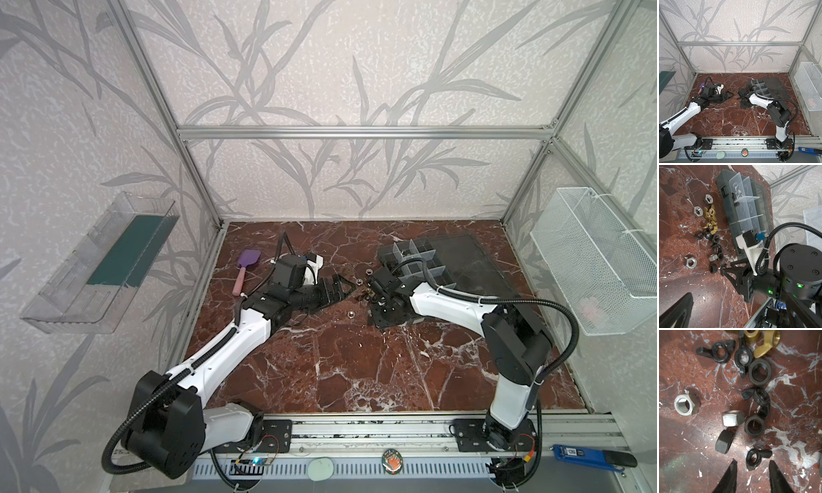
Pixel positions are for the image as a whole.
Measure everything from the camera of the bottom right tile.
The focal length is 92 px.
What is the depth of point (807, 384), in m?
0.102
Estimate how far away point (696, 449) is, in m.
0.131
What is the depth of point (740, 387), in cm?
10.9
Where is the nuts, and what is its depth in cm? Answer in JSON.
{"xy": [732, 419], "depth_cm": 9.4}
